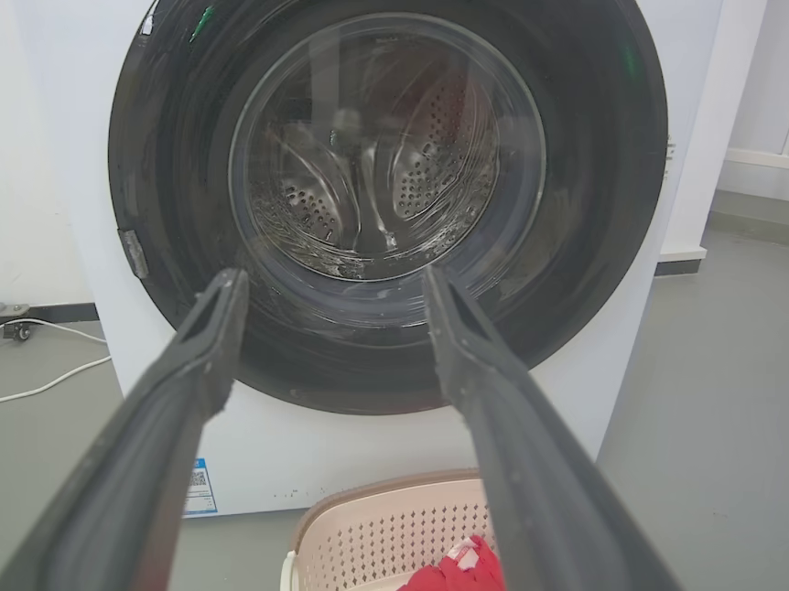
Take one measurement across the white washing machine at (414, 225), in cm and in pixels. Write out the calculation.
Real size ≈ 60.7 cm
Edges: (73, 225), (664, 225)
Apparent size = 664 − 73 = 591 px
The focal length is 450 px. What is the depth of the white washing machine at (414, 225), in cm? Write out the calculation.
Depth = focal length × real size ÷ apparent size = 450 × 60.7 ÷ 591 = 46.2 cm
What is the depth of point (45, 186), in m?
0.99
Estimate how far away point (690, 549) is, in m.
0.58
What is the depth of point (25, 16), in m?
0.35
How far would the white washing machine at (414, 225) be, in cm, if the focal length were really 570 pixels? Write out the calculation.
Depth = focal length × real size ÷ apparent size = 570 × 60.7 ÷ 591 = 58.5 cm
